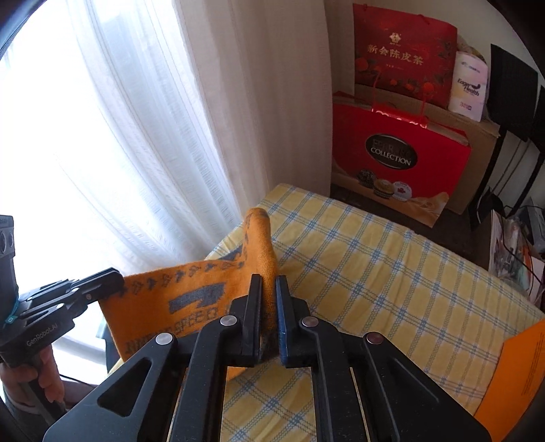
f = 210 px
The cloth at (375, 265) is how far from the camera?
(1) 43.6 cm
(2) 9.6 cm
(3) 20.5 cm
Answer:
3
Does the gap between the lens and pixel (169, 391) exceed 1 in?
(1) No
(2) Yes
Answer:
2
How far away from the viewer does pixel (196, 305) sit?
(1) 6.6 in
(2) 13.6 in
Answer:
1
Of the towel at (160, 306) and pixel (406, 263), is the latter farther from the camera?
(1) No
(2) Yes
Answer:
2
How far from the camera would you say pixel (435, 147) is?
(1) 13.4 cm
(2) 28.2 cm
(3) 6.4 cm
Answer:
2
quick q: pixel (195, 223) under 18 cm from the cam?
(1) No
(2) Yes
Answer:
1
